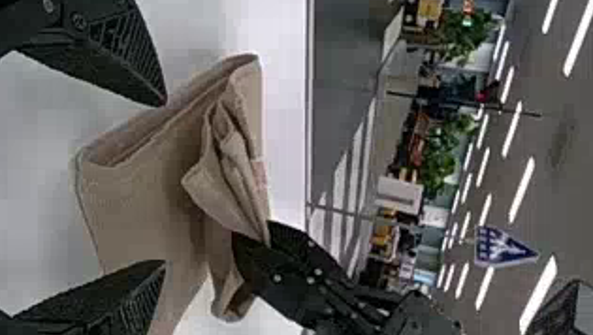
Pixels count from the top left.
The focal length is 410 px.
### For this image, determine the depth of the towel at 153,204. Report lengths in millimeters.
~287 mm

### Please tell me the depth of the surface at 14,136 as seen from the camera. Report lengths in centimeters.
~21.3 cm

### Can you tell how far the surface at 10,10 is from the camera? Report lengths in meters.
~0.110 m

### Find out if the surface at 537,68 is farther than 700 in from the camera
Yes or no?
no

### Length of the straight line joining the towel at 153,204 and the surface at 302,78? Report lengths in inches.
~15.0 in

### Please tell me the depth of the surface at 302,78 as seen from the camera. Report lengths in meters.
~0.617 m

